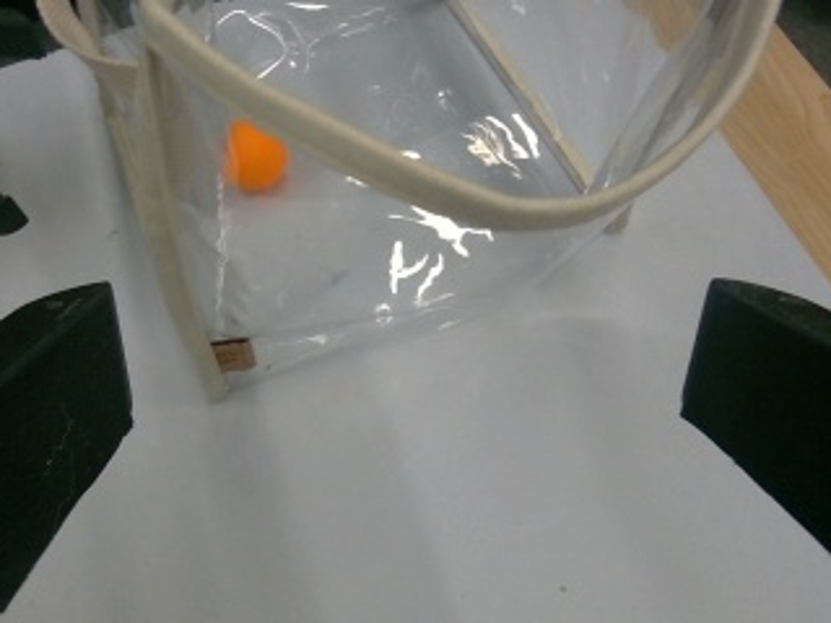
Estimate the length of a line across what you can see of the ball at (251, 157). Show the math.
True size ~ 3.5 cm
Edges: (227, 153), (286, 164)
Apparent size = sqrt((286 - 227)**2 + (164 - 153)**2) = 60 px
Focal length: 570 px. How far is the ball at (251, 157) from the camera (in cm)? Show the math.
Distance from the camera = focal length * true size / apparent size = 570 * 3.5 / 60 = 33.2 cm
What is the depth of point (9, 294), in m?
0.325
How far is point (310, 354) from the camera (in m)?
0.306
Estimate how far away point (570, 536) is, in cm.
27.1
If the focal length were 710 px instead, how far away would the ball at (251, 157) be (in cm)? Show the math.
Distance from the camera = focal length * true size / apparent size = 710 * 3.5 / 60 = 41.4 cm
